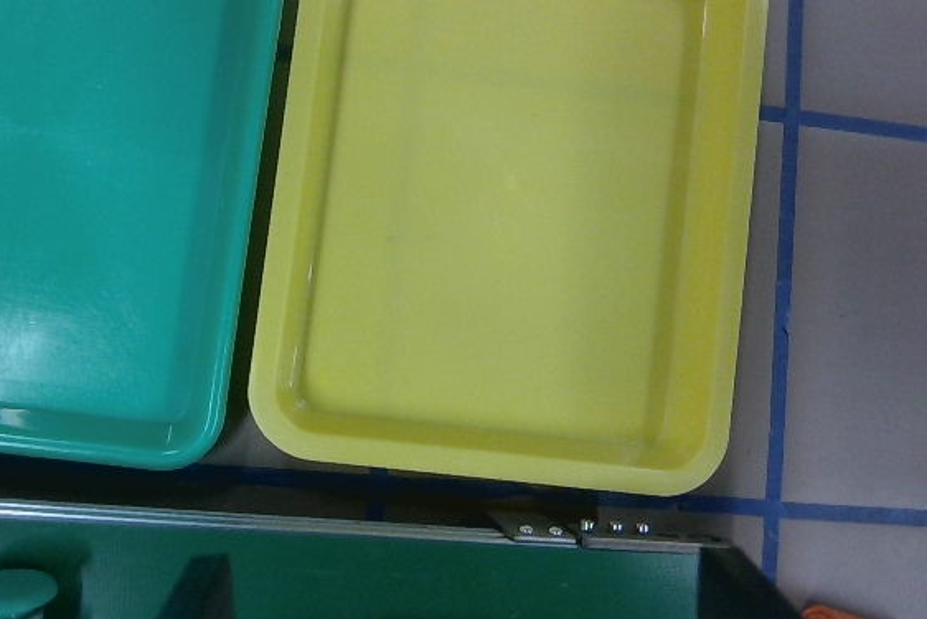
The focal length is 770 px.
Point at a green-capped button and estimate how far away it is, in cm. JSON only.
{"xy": [0, 596], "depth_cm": 33.2}
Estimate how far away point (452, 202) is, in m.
0.440
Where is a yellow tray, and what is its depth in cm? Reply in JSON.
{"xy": [503, 273], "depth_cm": 44.1}
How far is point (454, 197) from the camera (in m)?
0.440
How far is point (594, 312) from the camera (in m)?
0.446
